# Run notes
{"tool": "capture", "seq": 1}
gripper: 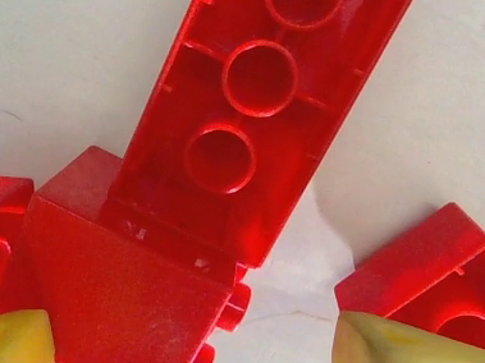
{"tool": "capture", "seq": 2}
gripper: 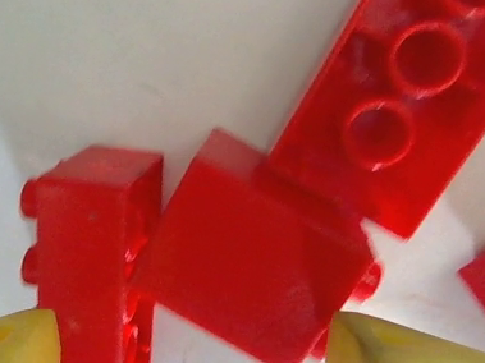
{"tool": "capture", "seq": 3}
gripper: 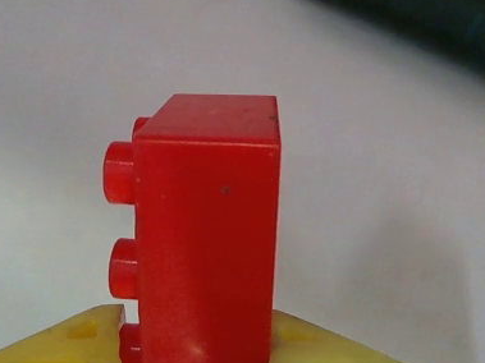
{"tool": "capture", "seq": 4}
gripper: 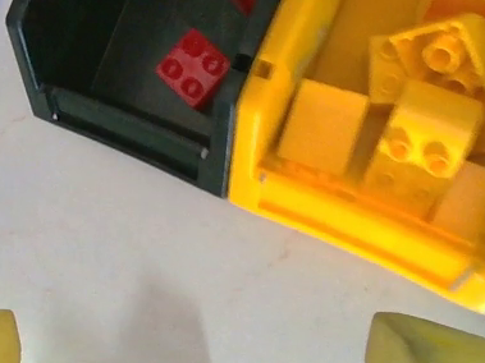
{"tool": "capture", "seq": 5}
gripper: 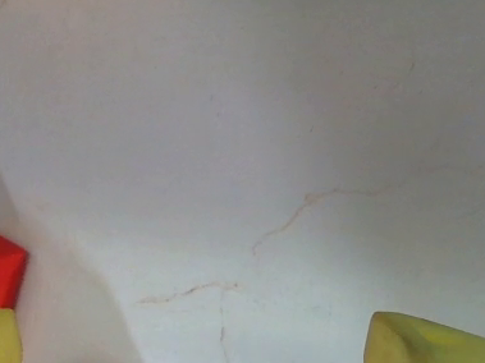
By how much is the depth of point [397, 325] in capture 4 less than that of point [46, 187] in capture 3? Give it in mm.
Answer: 171
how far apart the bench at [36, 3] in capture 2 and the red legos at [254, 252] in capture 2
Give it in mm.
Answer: 80
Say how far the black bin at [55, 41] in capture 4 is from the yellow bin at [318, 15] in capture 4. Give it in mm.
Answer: 132
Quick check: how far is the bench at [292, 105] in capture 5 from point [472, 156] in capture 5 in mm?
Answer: 59
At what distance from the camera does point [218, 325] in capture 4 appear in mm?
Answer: 275
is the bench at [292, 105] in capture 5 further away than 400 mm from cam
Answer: No.
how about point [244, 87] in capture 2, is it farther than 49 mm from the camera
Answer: Yes.
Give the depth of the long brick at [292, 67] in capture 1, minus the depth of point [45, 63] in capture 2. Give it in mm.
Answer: -36
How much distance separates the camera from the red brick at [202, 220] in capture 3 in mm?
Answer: 72
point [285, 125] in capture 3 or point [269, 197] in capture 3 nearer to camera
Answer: point [269, 197] in capture 3
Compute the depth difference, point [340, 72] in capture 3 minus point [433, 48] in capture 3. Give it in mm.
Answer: 34
